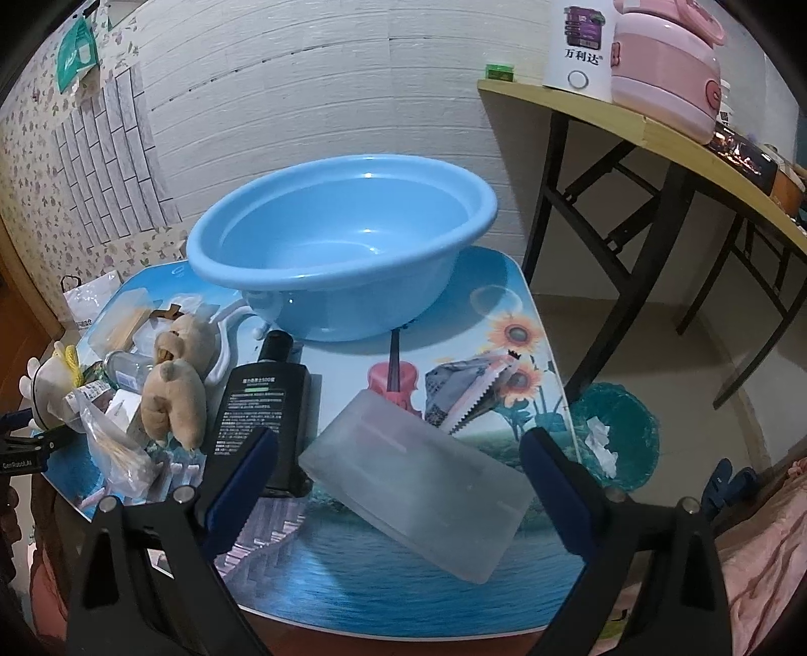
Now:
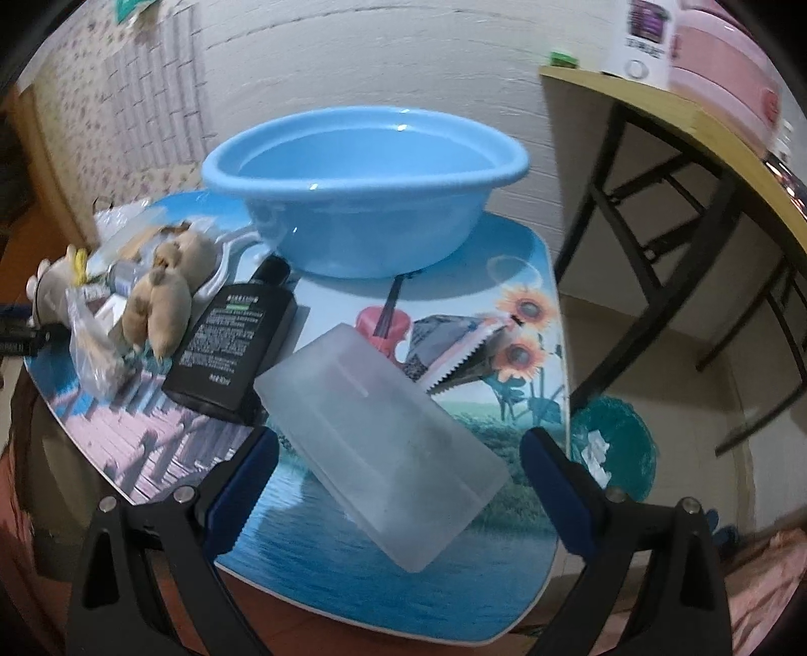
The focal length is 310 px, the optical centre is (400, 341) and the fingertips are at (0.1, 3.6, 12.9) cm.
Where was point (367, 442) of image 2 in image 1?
[417, 490]
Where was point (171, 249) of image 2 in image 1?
[171, 338]
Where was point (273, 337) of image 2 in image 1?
[299, 412]
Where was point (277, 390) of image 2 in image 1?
[322, 463]
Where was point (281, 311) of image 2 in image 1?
[300, 386]
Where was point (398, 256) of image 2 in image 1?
[392, 314]
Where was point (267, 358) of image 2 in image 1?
[299, 432]
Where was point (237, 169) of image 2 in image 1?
[217, 248]
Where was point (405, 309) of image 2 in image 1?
[408, 359]
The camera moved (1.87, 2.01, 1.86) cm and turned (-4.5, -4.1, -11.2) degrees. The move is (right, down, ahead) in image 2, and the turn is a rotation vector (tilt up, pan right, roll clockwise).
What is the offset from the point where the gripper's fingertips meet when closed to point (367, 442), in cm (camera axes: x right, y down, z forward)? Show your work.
Match in image 1: (417, 490)
Lens distortion: small
Without the rotation = (417, 490) rotated by (4.5, 4.1, 11.2) degrees = (412, 464)
Parallax in x = 412 - 367 = 45 px
Pixels from centre = 412 - 400 = 12 px
Depth = (focal length · move right - pixels from centre · move ahead) / parallax = (310 · 1.87 - 12 · 1.86) / 45 = (579.7 - 22.32) / 45 = 557.38 / 45 = 12.4 cm
Right of the camera ≈ -1.4 cm
Down from the camera ≈ 4.2 cm
From the fingertips = (right, down, depth) - fingertips = (-1.4, 4.2, 12.4) - (0.1, 3.6, 12.9) = (-1.5, 0.6, -0.5) cm
Between the fingers? yes
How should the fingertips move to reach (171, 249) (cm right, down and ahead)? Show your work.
Match in image 1: (171, 338)
Lens distortion: too large to triangulate
Depth ≈ 17.3 cm
Right of the camera ≈ -16.8 cm
Down from the camera ≈ -6.7 cm
From the fingertips = (right, down, depth) - fingertips = (-16.8, -6.7, 17.3) - (0.1, 3.6, 12.9) = (-16.9, -10.3, 4.4) cm
Between the fingers? no
